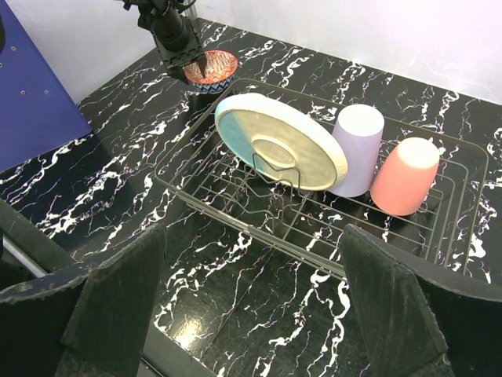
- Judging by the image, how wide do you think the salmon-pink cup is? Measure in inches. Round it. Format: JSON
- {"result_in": 3}
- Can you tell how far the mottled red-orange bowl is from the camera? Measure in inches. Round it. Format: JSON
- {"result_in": 27}
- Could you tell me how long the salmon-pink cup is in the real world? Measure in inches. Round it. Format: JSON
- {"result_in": 5}
